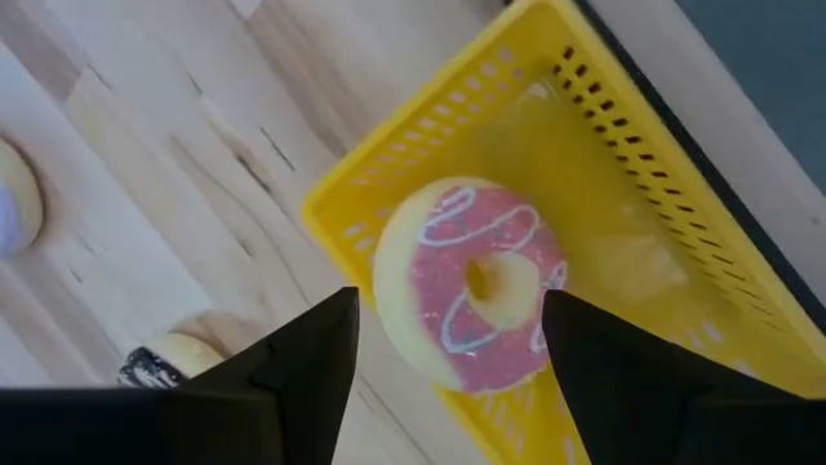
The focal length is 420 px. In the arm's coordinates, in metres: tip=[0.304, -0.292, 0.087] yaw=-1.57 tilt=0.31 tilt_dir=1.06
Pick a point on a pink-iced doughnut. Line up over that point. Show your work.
Pink-iced doughnut: at (469, 265)
Spot straight below the gripper: (473, 268)
Gap right in the image: about -0.001 m
Gap up in the image: about 0.001 m
Image right, in the arm's axes = (cos(yaw), sin(yaw)) = (cos(-1.57), sin(-1.57)) = (0.001, -1.000)
Image up, in the arm's axes = (-sin(yaw), cos(yaw)) = (1.000, 0.001)
Move = gap right * image right + gap up * image up = -0.001 * (0.001, -1.000) + 0.001 * (1.000, 0.001) = (0.001, 0.001) m
Goal = tip + move = (0.304, -0.292) + (0.001, 0.001) = (0.305, -0.291) m
Distance to move = sqrt(0.001^2 + 0.001^2) = 0.001 m
Lined up to begin with (within 0.02 m)? 0.001 < 0.02, so yes
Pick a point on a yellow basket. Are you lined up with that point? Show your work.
Yellow basket: at (532, 116)
Spot straight below the gripper: (473, 268)
Gap right in the image: about 0.016 m
Gap up in the image: about 0.054 m
Image right, in the arm's axes = (cos(yaw), sin(yaw)) = (cos(-1.57), sin(-1.57)) = (0.001, -1.000)
Image up, in the arm's axes = (-sin(yaw), cos(yaw)) = (1.000, 0.001)
Move = gap right * image right + gap up * image up = 0.016 * (0.001, -1.000) + 0.054 * (1.000, 0.001) = (0.054, -0.016) m
Goal = tip + move = (0.304, -0.292) + (0.054, -0.016) = (0.358, -0.308) m
Distance to move = sqrt(0.054^2 + (-0.016)^2) = 0.056 m
Lined up (within 0.02 m)? 0.056 >= 0.02, so no
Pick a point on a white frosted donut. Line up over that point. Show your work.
White frosted donut: at (21, 202)
Spot straight below the gripper: (473, 268)
Gap right in the image: about -0.286 m
Gap up in the image: about 0.006 m
Image right, in the arm's axes = (cos(yaw), sin(yaw)) = (cos(-1.57), sin(-1.57)) = (0.001, -1.000)
Image up, in the arm's axes = (-sin(yaw), cos(yaw)) = (1.000, 0.001)
Move = gap right * image right + gap up * image up = -0.286 * (0.001, -1.000) + 0.006 * (1.000, 0.001) = (0.006, 0.286) m
Goal = tip + move = (0.304, -0.292) + (0.006, 0.286) = (0.310, -0.006) m
Distance to move = sqrt(0.006^2 + 0.286^2) = 0.286 m
Lined up to begin with (within 0.02 m)? 0.286 >= 0.02, so no
